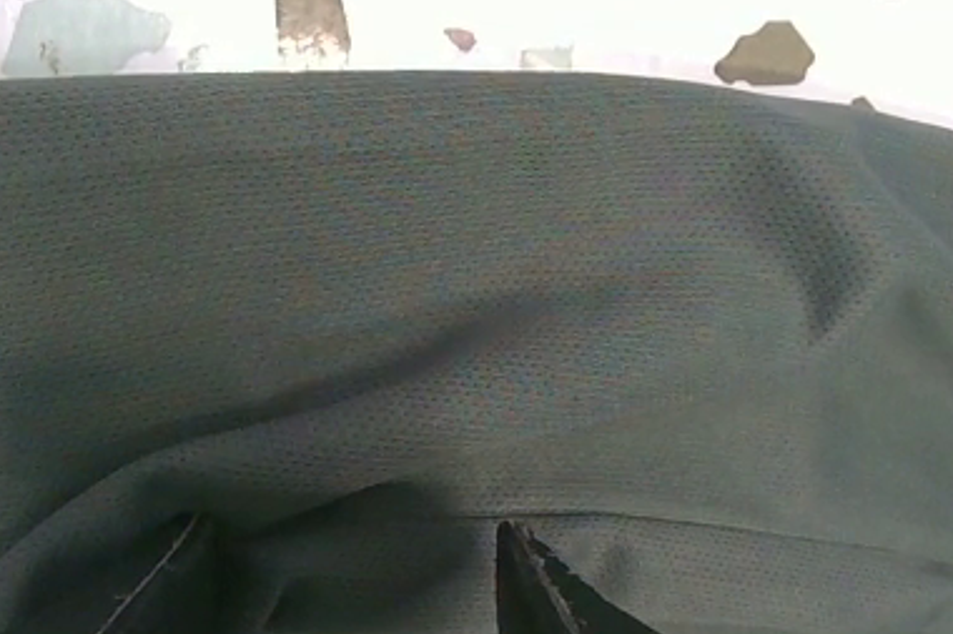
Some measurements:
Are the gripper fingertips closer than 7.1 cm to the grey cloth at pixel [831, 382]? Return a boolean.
False
